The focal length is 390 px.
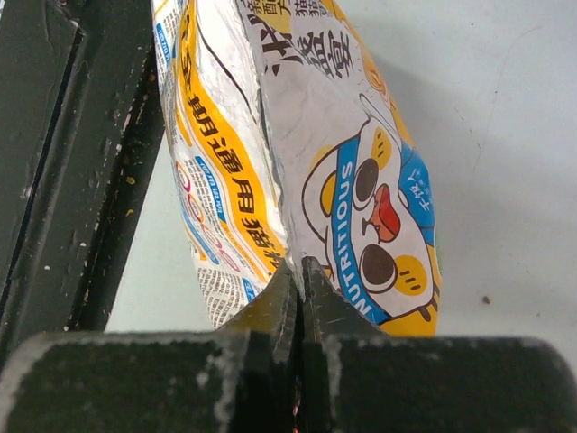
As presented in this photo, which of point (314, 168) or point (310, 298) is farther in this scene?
point (314, 168)

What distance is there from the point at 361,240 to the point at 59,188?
291 mm

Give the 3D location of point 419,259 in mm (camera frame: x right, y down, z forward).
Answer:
(75, 25, 220)

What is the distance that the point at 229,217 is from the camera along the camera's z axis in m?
0.178

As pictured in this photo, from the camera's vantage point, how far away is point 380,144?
0.199 metres

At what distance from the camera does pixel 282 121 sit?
13.6 centimetres

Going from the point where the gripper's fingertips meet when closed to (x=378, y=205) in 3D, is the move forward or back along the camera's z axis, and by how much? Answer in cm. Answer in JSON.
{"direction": "forward", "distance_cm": 6.2}

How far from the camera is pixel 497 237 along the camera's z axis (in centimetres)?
42.2

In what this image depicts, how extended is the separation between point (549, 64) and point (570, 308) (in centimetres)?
28.4

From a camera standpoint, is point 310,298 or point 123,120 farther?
point 123,120

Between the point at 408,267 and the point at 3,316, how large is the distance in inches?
14.49

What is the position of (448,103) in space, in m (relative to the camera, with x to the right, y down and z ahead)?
(0.165, -0.117, 0.392)

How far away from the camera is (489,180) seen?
0.411 metres

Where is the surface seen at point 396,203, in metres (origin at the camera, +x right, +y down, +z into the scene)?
(0.063, -0.008, 0.223)

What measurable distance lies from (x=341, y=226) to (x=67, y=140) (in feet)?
0.943

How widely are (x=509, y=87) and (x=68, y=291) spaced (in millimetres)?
487

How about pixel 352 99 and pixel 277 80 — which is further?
pixel 352 99

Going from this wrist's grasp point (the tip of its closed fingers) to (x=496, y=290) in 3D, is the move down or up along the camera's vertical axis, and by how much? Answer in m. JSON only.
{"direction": "down", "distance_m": 0.067}

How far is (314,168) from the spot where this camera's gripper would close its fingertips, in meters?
0.038

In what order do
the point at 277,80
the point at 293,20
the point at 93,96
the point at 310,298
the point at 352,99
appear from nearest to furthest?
the point at 310,298 < the point at 277,80 < the point at 293,20 < the point at 352,99 < the point at 93,96

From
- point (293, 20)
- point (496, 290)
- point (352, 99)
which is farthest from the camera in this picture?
point (496, 290)

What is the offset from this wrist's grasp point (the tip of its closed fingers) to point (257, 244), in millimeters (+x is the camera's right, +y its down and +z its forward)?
(-18, -5, 20)

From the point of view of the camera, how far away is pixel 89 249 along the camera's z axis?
0.368m

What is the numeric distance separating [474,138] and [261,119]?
34.7 centimetres

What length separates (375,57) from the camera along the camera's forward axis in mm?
376

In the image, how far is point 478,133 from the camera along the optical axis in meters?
0.401

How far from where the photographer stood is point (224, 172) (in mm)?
160
